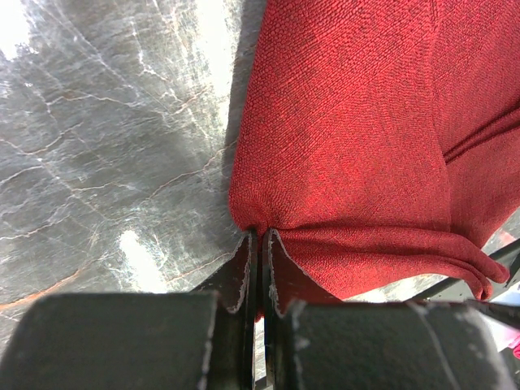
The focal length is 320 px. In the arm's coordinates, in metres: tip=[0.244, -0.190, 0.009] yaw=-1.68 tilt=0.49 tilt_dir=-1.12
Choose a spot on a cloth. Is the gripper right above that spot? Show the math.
Cloth: pixel (378, 154)
Spot straight below the gripper: (258, 231)
Gap right in the picture ≈ 0.061 m
Gap up in the picture ≈ 0.030 m
Picture right, in the arm's axes = (cos(yaw), sin(yaw)) = (cos(-1.68), sin(-1.68)) = (-0.109, -0.994)
Picture up, in the arm's axes = (-sin(yaw), cos(yaw)) = (0.994, -0.109)
Move = gap right × picture right + gap up × picture up = 0.061 × (-0.109, -0.994) + 0.030 × (0.994, -0.109) = (0.023, -0.064) m
Goal = tip + move = (0.244, -0.190) + (0.023, -0.064) = (0.267, -0.254) m
Distance to move = √(0.023² + (-0.064)²) = 0.068 m
Lined up (within 0.02 m)? 0.068 ≥ 0.02, so no
